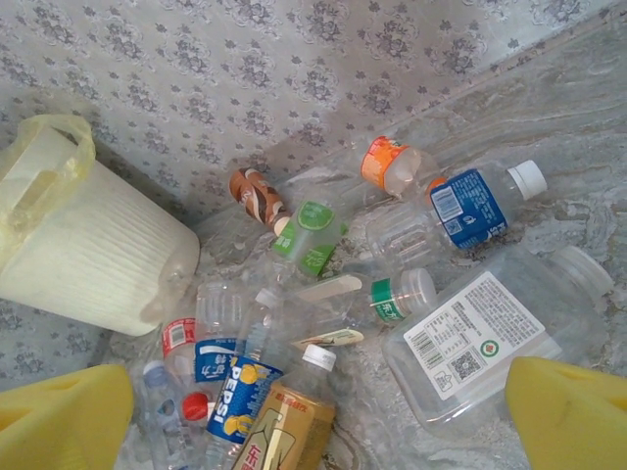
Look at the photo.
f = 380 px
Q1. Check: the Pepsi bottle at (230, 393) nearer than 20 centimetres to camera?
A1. Nope.

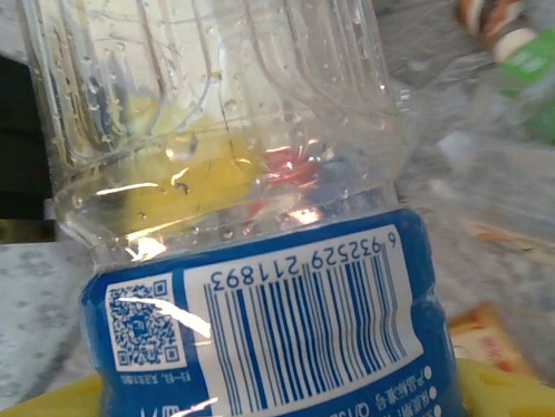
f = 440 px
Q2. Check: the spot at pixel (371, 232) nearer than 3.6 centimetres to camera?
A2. Nope.

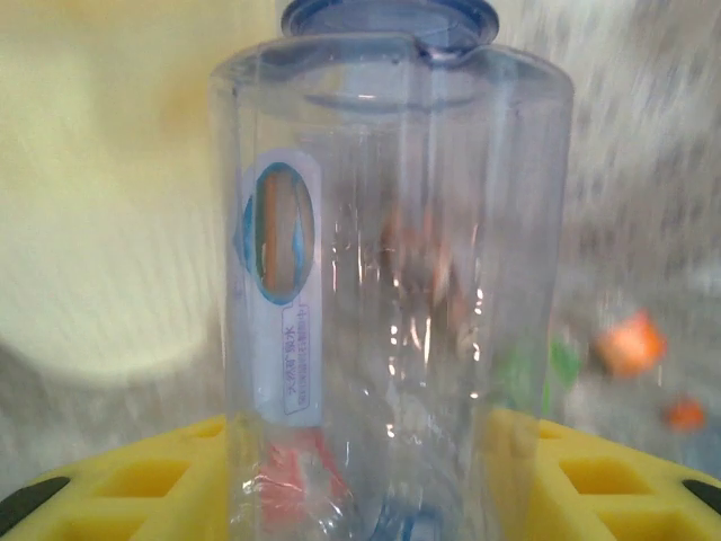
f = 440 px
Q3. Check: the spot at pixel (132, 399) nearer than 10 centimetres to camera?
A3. Nope.

